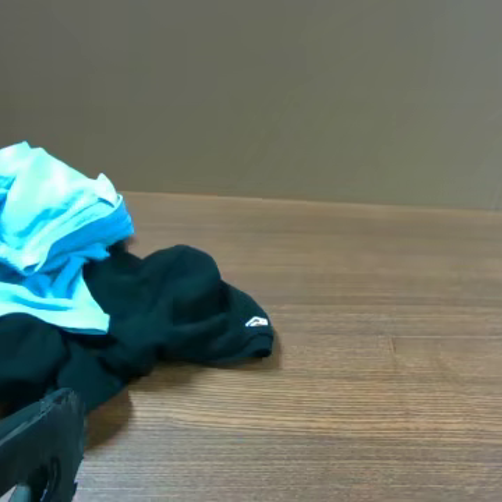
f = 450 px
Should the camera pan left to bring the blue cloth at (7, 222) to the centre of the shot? yes
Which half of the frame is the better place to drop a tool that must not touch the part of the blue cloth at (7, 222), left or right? right
